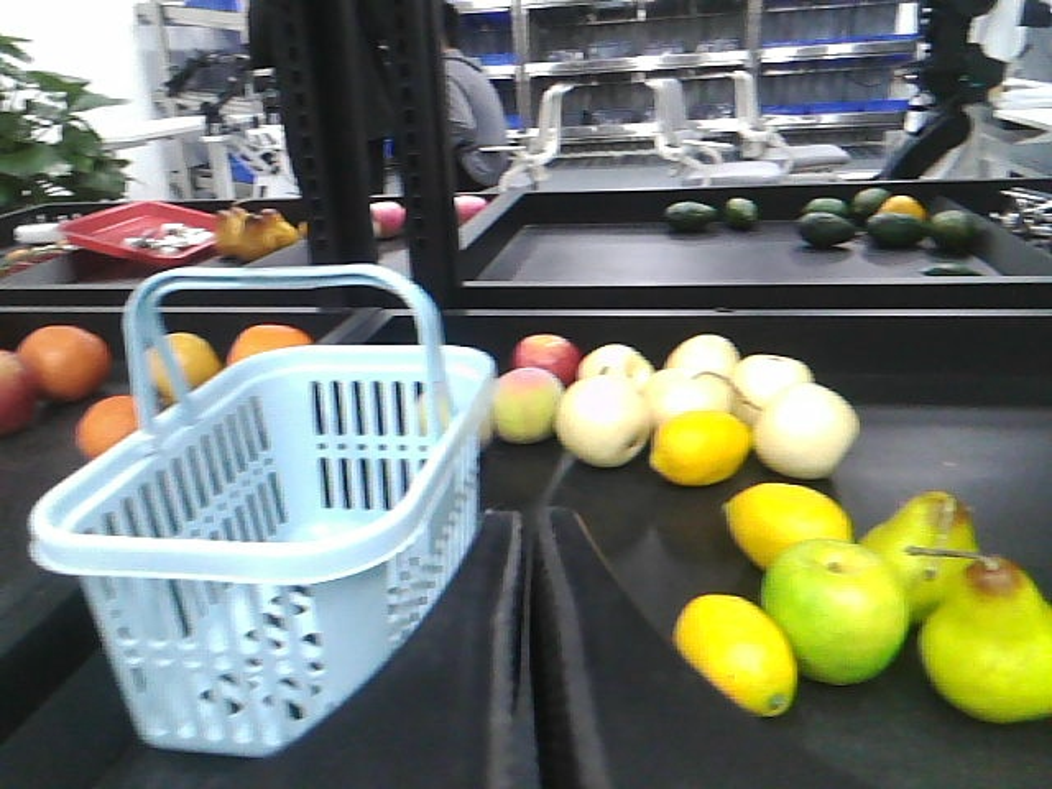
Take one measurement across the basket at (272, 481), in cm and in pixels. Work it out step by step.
Real span ~ 28.5 cm
Endpoints: (153, 743), (371, 264)
Apparent span = sqrt((371 - 153)**2 + (743 - 264)**2) = 526 px
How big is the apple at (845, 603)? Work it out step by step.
Real span ~ 7.1 cm
Endpoints: (788, 637), (894, 574)
Apparent span = sqrt((894 - 788)**2 + (637 - 574)**2) = 123 px
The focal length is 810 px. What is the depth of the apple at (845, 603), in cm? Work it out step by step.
Depth = focal length * real span / apparent span = 810 * 7.1 / 123 = 46.8 cm
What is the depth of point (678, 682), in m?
0.075
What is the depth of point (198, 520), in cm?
53.4
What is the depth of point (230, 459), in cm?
57.4
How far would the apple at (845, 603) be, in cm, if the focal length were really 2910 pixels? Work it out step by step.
Depth = focal length * real span / apparent span = 2910 * 7.1 / 123 = 168.0 cm
